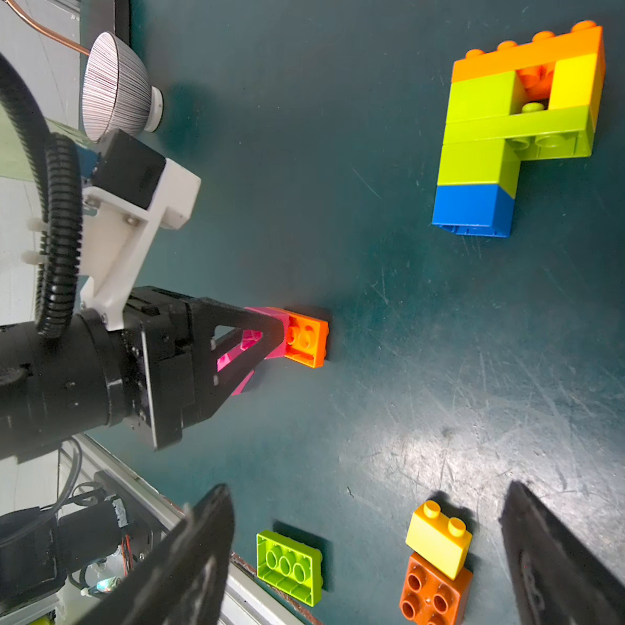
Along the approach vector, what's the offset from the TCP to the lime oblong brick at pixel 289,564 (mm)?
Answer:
96mm.
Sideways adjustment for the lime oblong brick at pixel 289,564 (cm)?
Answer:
Left by 5.8cm.
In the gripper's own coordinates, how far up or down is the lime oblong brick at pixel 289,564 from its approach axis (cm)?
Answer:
Down by 20.2cm.
